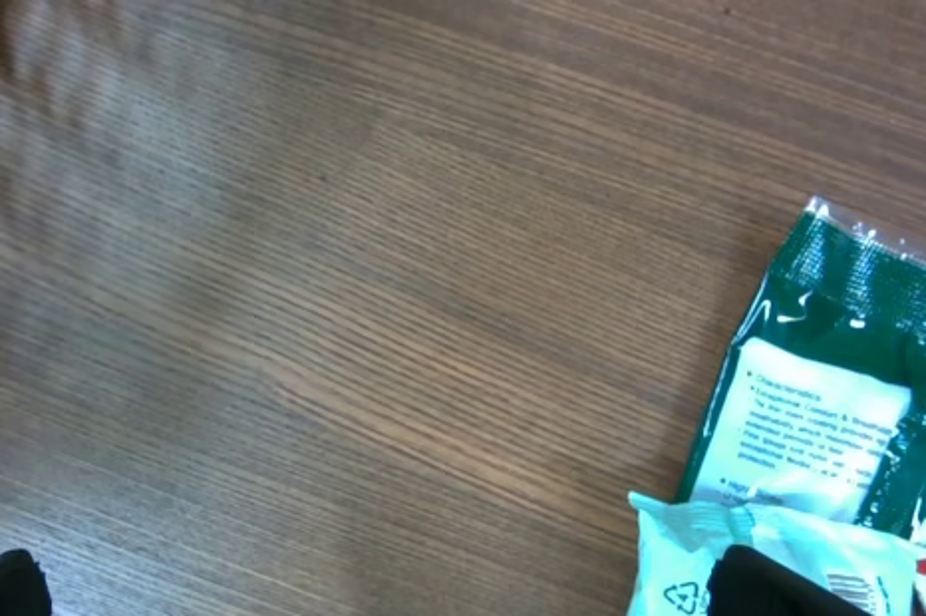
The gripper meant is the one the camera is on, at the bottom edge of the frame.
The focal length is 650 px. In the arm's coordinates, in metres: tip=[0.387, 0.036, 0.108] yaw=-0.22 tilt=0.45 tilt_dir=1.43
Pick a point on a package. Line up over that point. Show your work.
Package: pixel (855, 559)
Spot straight below the gripper: (393, 459)
Gap right in the picture ≈ 0.135 m
Gap up in the picture ≈ -0.023 m
Picture right, in the arm's axes = (cos(yaw), sin(yaw)) = (cos(-0.22), sin(-0.22)) = (0.976, -0.218)
Picture up, in the arm's axes = (-sin(yaw), cos(yaw)) = (0.218, 0.976)
Move = gap right × picture right + gap up × picture up = 0.135 × (0.976, -0.218) + (-0.023) × (0.218, 0.976) = (0.127, -0.052) m
Goal = tip + move = (0.387, 0.036) + (0.127, -0.052) = (0.514, -0.016) m
Distance to move = √(0.127² + (-0.052)²) = 0.137 m
Lined up to begin with (within 0.02 m)? 0.137 ≥ 0.02, so no
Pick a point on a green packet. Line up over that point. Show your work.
Green packet: pixel (861, 414)
Spot straight below the gripper: (393, 459)
Gap right in the picture ≈ 0.147 m
Gap up in the picture ≈ 0.018 m
Picture right, in the arm's axes = (cos(yaw), sin(yaw)) = (cos(-0.22), sin(-0.22)) = (0.976, -0.218)
Picture up, in the arm's axes = (-sin(yaw), cos(yaw)) = (0.218, 0.976)
Move = gap right × picture right + gap up × picture up = 0.147 × (0.976, -0.218) + 0.018 × (0.218, 0.976) = (0.147, -0.014) m
Goal = tip + move = (0.387, 0.036) + (0.147, -0.014) = (0.534, 0.022) m
Distance to move = √(0.147² + (-0.014)²) = 0.148 m
Lined up to begin with (within 0.02 m)? 0.148 ≥ 0.02, so no
